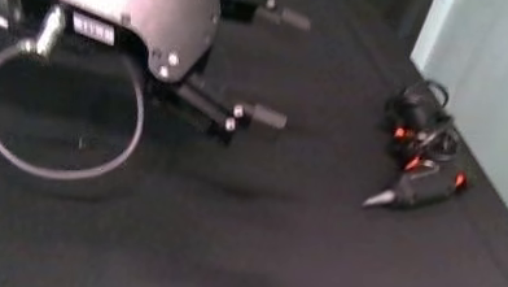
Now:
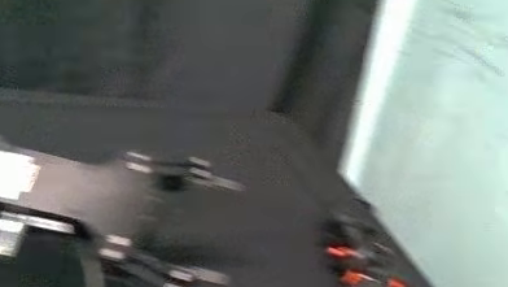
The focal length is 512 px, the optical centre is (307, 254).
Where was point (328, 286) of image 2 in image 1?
[385, 170]
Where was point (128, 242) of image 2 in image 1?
[185, 64]
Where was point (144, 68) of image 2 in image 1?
out of view
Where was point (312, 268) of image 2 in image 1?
[372, 149]
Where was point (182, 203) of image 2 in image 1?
[238, 60]
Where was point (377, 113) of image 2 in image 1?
[455, 7]
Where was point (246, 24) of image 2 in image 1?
out of view
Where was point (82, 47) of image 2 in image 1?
out of view
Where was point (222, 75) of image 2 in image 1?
out of view
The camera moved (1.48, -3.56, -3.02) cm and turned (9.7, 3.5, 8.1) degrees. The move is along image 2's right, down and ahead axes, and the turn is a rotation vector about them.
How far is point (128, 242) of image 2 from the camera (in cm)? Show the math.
In image 1: (185, 64)
Lens distortion: small
Without the rotation = (185, 64) rotated by (-9.7, -3.5, -8.1) degrees = (139, 175)
Disparity in y = 175 − 242 = -67 px
Pixels from centre = 175 − 254 = -79 px
Depth = (focal length × move down − pixels from centre × move ahead) / disparity = (512 × (-3.56) − (-79) × (-3.02)) / (-67) = (-1822.72 − 238.58) / (-67) = -2061.3 / (-67) = 30.8 cm
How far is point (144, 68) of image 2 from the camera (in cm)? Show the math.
In image 1: out of view, so can't triangulate
Depth by eye ≈ 78.7 cm
